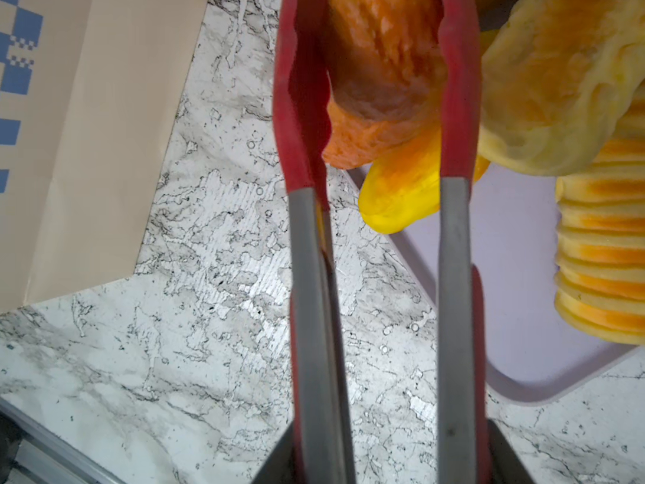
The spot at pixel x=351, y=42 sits 11.1 centimeters from the camera.
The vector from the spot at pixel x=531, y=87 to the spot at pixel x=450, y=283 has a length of 10.4 centimeters.
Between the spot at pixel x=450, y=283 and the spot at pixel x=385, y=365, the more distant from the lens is the spot at pixel x=385, y=365.
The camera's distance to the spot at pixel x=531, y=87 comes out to 13.7 centimeters.
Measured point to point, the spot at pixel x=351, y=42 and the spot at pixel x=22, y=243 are 21.9 centimeters apart.
